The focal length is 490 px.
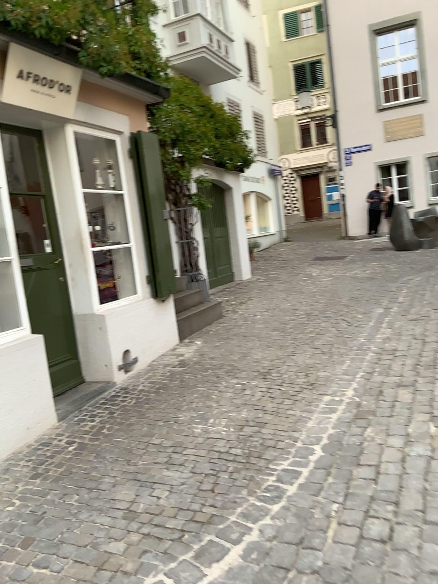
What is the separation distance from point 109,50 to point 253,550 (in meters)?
3.64

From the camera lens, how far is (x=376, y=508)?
7.38 feet

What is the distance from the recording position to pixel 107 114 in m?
4.49

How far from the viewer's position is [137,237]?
4926 millimetres

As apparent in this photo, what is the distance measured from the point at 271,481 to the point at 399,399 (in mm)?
1344

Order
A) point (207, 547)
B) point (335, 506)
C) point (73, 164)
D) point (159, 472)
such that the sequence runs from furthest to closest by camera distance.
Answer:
point (73, 164) → point (159, 472) → point (335, 506) → point (207, 547)

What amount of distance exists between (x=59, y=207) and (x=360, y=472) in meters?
3.19

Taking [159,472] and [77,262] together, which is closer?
[159,472]

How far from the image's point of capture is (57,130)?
4117 millimetres

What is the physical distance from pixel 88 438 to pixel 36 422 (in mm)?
434

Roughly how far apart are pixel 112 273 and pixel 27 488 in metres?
2.40

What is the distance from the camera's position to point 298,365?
449 cm

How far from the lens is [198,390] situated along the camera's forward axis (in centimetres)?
407

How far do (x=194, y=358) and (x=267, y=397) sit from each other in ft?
4.20

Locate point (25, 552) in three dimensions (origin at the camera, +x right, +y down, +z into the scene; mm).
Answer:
(-890, 1196, 2225)

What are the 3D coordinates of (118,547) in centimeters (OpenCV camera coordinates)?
(-45, 115, 218)

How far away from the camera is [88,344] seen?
4.36 m

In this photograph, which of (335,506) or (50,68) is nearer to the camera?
(335,506)

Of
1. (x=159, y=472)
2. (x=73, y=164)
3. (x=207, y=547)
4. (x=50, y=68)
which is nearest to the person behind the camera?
(x=207, y=547)

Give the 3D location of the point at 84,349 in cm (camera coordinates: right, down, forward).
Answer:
(-122, 53, 439)

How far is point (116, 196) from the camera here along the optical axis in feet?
15.7

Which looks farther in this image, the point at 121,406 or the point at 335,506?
the point at 121,406

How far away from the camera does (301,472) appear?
8.72ft
